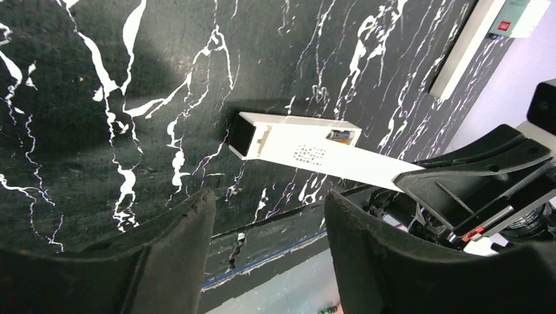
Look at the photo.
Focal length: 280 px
<question>How far is the surface at column 67, row 197 from me, looking through this camera? [centimetres]</question>
<answer>15.7</answer>
<question>If you stretched a string from the surface at column 162, row 222 straight to the surface at column 91, row 173, how long would it be? [centimetres]</question>
<answer>9.3</answer>
<question>Depth estimate for the surface at column 162, row 222, please. [centimetres]</question>
<answer>9.4</answer>
<question>Estimate, in the real 3D scene, the distance from the surface at column 141, row 125 to the surface at column 258, row 266. [centimetres]</question>
<answer>25.3</answer>
<question>What's the depth of the surface at column 429, row 101 in this frame? [centimetres]</question>
<answer>44.3</answer>
